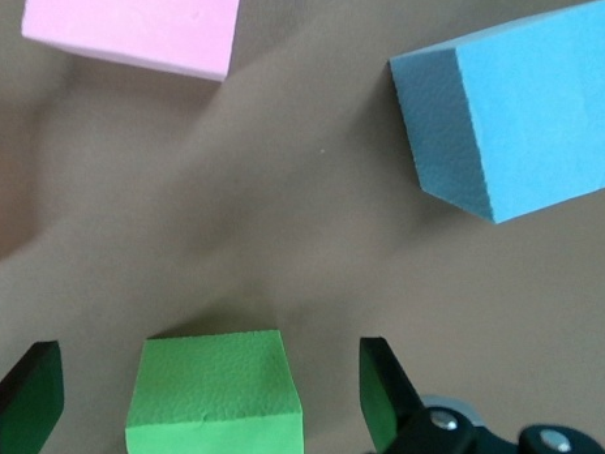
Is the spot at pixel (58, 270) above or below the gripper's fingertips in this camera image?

above

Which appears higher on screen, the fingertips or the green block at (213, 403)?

the fingertips

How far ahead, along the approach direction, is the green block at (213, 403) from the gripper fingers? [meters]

about 0.008 m

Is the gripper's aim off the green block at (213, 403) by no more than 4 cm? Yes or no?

yes

